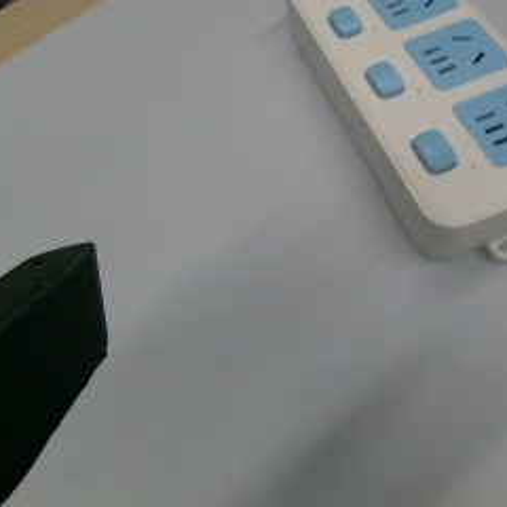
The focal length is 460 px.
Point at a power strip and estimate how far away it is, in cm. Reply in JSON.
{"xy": [482, 153], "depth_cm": 17.1}
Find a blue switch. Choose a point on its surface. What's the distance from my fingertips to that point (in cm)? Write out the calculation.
Where the fingertips would meet: pixel (333, 280), depth ≈ 11.2 cm
Blue switch: pixel (436, 153), depth ≈ 17.1 cm
Forward = object depth - fingertip depth = 17.1 - 11.2 = 5.9 cm
Right of the fingertips ≈ 4.4 cm
Down from the fingertips ≈ -4.4 cm
Distance = √(forward² + right² + down²) = √(5.9² + 4.4² + (-4.4)²) = 8.6 cm
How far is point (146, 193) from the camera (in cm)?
22.0
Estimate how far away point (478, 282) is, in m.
0.18
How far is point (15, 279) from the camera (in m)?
0.08
